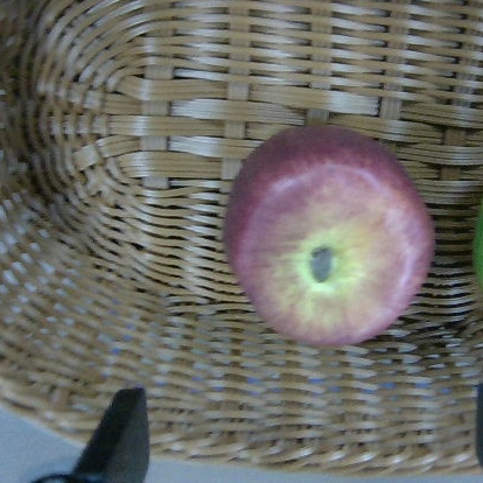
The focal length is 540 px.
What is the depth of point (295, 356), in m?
0.244
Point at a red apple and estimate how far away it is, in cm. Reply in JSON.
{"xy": [329, 232], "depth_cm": 17.4}
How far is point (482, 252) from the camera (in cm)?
21.2
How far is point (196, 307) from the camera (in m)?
0.252
